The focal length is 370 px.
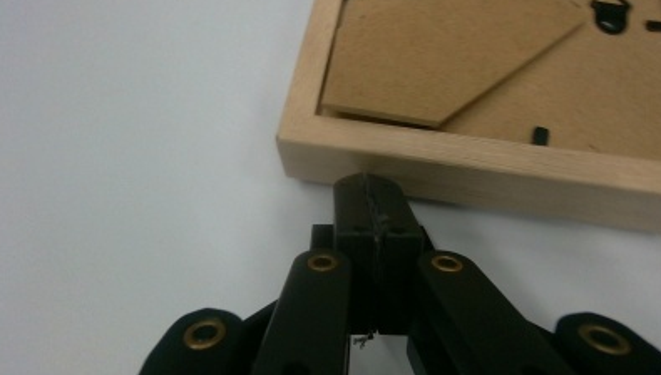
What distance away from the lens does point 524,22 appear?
15.7 cm

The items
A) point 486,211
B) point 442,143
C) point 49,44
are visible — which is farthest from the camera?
point 49,44

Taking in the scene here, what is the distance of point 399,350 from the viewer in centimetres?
10.7

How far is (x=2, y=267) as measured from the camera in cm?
14.1

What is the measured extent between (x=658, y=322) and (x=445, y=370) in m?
0.113

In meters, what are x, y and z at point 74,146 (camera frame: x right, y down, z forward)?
(-0.118, -0.019, 0.165)

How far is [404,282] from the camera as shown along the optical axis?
0.077 meters

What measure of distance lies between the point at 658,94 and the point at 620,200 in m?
0.061

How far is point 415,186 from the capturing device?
137 mm

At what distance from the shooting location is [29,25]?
194 mm

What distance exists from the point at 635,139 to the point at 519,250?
6.1 centimetres

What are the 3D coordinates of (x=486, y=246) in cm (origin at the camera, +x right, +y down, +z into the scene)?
(6.0, 2.3, 13.9)

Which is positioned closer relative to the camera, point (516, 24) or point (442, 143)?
point (442, 143)

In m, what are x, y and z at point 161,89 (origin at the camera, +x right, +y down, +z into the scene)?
(-0.083, -0.048, 0.178)

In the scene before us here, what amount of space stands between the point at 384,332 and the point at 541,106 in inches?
4.63

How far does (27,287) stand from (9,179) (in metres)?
0.052

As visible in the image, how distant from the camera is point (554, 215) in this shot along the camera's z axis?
13.5 cm

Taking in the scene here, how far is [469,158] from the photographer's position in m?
0.122

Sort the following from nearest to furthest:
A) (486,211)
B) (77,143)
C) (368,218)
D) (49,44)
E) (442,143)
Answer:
(368,218) → (442,143) → (486,211) → (77,143) → (49,44)

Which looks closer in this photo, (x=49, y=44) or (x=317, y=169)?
(x=317, y=169)

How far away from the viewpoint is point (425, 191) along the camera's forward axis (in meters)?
0.138

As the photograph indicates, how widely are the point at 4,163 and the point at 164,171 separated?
7.3cm

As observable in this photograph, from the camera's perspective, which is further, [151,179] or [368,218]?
[151,179]
